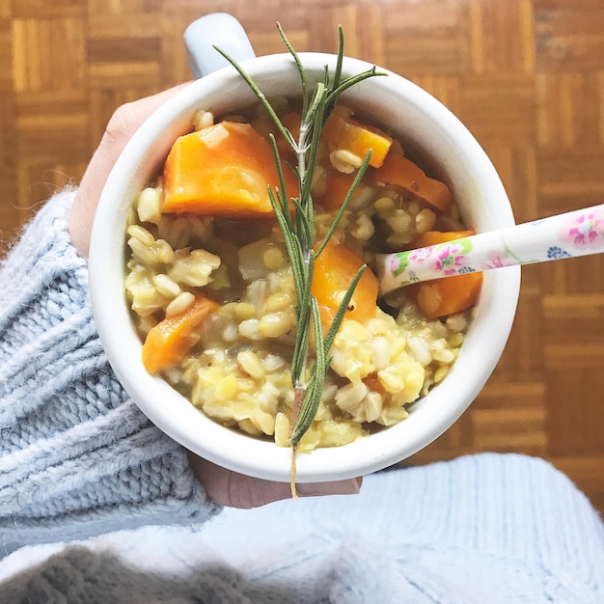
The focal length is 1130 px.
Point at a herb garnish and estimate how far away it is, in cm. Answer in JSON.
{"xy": [305, 232], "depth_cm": 27.2}
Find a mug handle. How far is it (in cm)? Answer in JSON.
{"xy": [213, 38], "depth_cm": 29.7}
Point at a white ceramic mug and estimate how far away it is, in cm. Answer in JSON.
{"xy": [418, 138], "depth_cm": 28.6}
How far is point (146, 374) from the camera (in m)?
0.28
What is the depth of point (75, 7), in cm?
42.4
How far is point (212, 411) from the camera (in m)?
0.28
